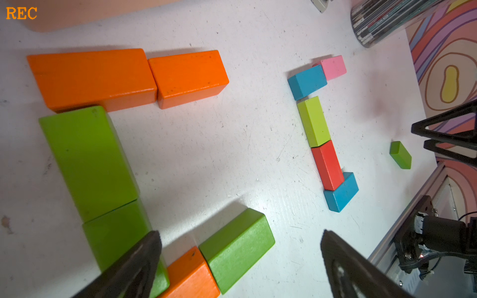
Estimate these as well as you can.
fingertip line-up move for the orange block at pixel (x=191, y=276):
3.4 cm left; 4.1 cm down
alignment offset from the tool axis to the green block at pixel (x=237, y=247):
0.1 cm left; 4.2 cm down
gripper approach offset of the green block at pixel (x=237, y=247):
2.4 cm
